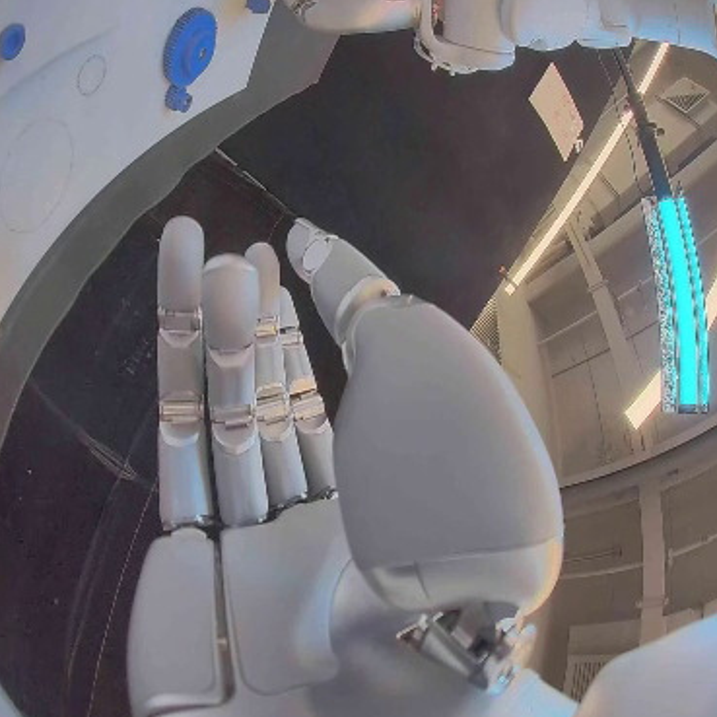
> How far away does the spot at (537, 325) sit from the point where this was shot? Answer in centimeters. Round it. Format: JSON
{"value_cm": 247}
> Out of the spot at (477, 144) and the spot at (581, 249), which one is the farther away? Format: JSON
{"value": "spot at (581, 249)"}
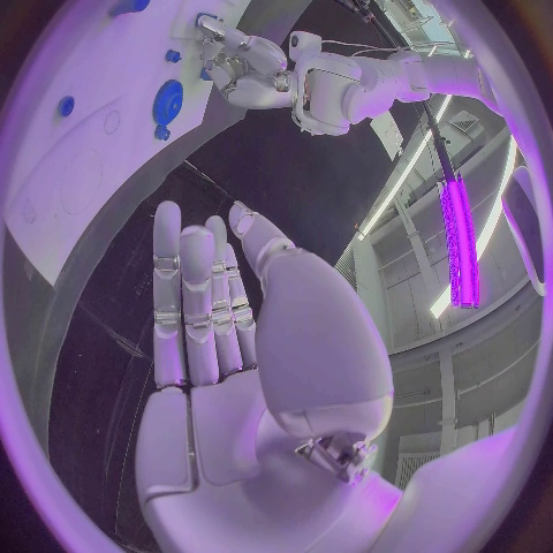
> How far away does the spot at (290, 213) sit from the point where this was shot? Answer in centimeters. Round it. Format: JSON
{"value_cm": 100}
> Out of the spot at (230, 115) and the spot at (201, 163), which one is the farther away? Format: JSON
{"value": "spot at (201, 163)"}
